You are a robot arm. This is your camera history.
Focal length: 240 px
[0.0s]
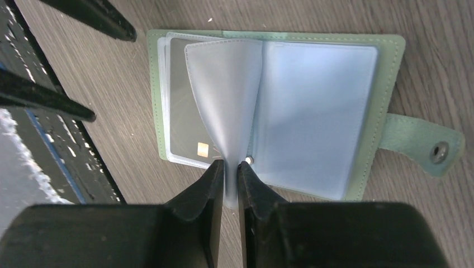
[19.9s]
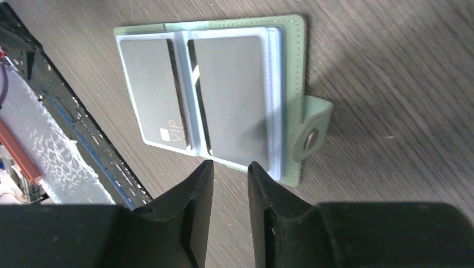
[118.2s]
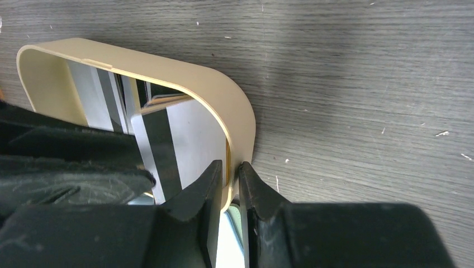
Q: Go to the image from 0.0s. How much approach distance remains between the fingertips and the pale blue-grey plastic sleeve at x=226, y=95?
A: 2.4 cm
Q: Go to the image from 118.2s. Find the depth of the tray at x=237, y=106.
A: 13.9 cm
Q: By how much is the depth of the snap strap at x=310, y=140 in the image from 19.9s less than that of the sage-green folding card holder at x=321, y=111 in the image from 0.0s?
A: 3.9 cm
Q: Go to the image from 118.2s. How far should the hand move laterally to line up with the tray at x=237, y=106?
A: 0.5 cm to the right
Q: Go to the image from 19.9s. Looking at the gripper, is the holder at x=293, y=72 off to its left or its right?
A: right
